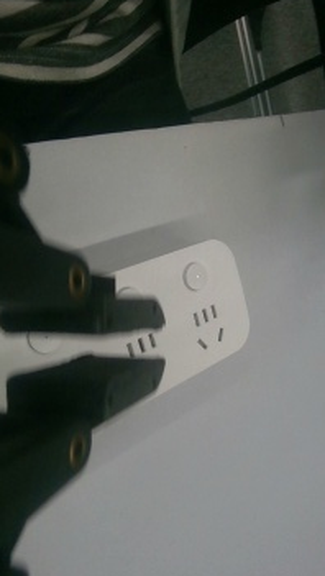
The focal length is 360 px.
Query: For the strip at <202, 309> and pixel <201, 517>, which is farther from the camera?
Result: pixel <201, 517>
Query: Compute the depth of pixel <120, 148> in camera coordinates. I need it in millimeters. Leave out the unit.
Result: 210
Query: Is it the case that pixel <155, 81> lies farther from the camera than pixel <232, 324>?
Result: Yes
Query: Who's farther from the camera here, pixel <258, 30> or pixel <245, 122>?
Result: pixel <258, 30>
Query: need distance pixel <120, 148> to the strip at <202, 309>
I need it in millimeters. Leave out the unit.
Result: 104
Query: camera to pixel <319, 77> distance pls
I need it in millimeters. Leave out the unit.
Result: 1335
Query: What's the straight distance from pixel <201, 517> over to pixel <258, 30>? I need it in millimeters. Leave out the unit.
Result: 1403
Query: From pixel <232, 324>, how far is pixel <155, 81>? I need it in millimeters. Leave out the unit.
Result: 241
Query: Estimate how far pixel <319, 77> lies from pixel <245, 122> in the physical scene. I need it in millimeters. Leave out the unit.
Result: 1353
